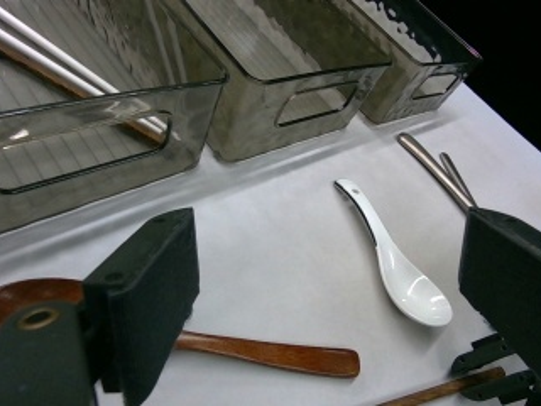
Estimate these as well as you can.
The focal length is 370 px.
What's the depth to the point at (305, 22)? Use cm. Just the number.
36.9

What distance is there between the point at (381, 122) and the point at (169, 271)? Use cm. Just the number.
33.4

i need the depth for the point at (163, 296)
Use cm. Just the number.
7.9

depth from camera for the point at (169, 271)
Use cm. Just the number.
8.2

farther from camera: the point at (381, 122) or the point at (190, 180)?
point at (381, 122)

is the point at (484, 357) nearer to camera compared to the point at (159, 241)
Yes or no?
no

